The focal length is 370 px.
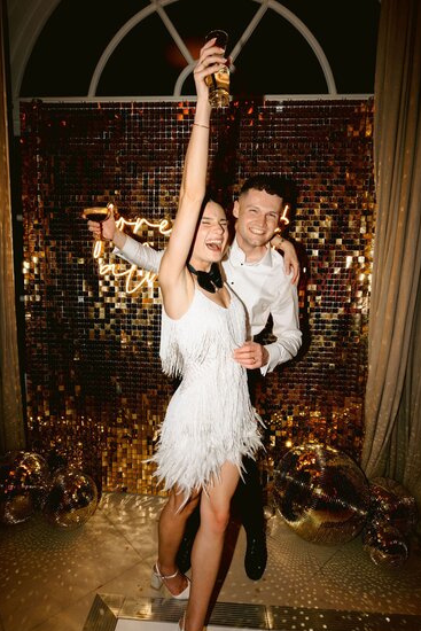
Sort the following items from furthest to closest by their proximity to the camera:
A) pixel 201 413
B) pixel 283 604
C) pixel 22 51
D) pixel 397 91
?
pixel 22 51 → pixel 397 91 → pixel 283 604 → pixel 201 413

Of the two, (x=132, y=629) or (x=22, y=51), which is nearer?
(x=132, y=629)

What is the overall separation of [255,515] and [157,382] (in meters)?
1.22

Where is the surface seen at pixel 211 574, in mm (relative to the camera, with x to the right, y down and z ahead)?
(5, 1160, 1632)

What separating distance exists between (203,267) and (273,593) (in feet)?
6.33

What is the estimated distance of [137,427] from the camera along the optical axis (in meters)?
3.08

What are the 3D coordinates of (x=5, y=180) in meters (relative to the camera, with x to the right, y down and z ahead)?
(-1.50, -0.98, 2.72)

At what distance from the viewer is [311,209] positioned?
9.17 ft

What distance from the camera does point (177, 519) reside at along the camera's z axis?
1.90 meters

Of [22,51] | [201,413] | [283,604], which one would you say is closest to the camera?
[201,413]

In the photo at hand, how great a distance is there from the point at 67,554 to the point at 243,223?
2.40m

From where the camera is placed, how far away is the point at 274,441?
3013mm

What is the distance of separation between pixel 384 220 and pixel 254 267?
98 centimetres

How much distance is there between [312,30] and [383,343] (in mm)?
2429

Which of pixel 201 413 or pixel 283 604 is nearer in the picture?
pixel 201 413

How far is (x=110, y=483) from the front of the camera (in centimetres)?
313

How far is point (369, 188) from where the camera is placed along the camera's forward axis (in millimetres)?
2743

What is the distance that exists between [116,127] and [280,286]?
5.66ft

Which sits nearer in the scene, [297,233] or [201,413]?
[201,413]

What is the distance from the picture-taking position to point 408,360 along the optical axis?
2.64 meters

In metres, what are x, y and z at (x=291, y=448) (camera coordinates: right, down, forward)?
(0.61, 0.99, 2.75)

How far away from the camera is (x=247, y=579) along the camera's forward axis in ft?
7.33

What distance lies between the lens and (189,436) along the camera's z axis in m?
1.68
